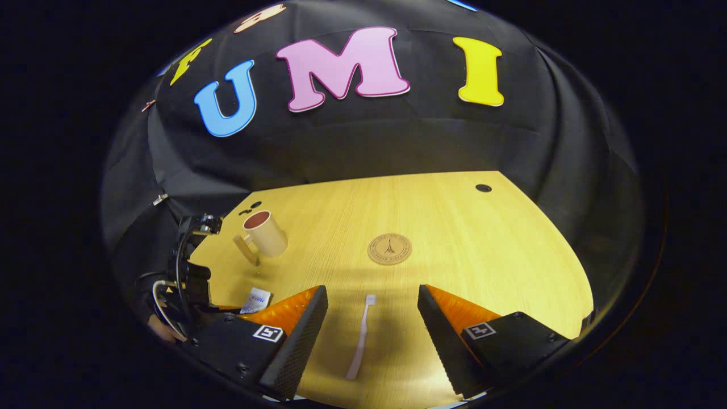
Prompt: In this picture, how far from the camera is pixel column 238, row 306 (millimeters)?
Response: roughly 261 millimeters

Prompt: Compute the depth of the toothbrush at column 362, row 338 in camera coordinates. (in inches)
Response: roughly 8.0 inches

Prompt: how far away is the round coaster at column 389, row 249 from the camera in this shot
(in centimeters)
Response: roughly 35.6 centimeters

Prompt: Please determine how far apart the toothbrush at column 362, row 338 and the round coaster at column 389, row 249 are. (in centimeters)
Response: roughly 20.2 centimeters

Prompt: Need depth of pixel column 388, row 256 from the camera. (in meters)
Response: roughly 0.342 meters

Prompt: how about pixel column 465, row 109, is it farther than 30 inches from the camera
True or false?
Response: false

